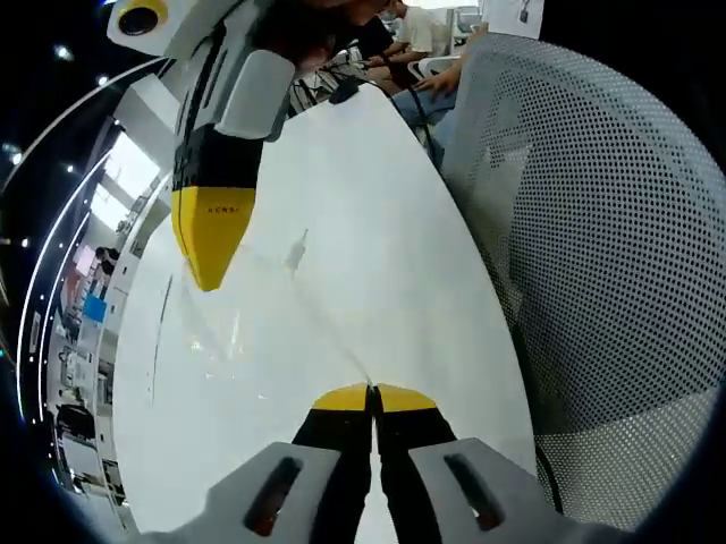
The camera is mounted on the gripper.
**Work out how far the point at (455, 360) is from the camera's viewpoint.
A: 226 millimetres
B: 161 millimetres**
B

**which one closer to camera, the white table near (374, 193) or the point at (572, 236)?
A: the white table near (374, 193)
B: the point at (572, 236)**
B

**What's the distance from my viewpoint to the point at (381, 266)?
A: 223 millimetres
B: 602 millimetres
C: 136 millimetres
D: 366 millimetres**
A

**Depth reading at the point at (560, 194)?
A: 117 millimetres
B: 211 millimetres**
A

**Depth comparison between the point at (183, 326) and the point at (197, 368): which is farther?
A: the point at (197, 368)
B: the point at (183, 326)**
B

